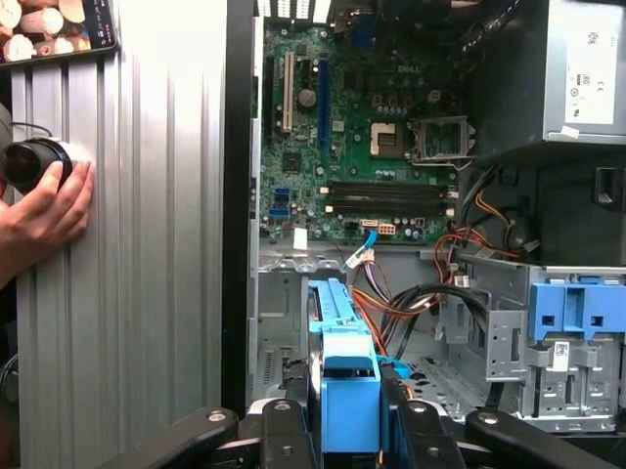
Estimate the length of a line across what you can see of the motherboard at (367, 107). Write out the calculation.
Real size ≈ 23.2 cm
Opposite edges: (362, 238), (370, 35)
Apparent size = √((370 - 362)² + (238 - 35)²) = 203 px
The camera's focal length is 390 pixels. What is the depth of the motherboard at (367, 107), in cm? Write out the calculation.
Distance = focal length · real size / apparent size = 390 · 23.2 / 203 = 44.6 cm
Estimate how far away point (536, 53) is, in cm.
32.6
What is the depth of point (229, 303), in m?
0.291
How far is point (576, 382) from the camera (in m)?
0.330
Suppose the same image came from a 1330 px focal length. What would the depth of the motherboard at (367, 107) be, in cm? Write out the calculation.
Distance = focal length · real size / apparent size = 1330 · 23.2 / 203 = 152.0 cm
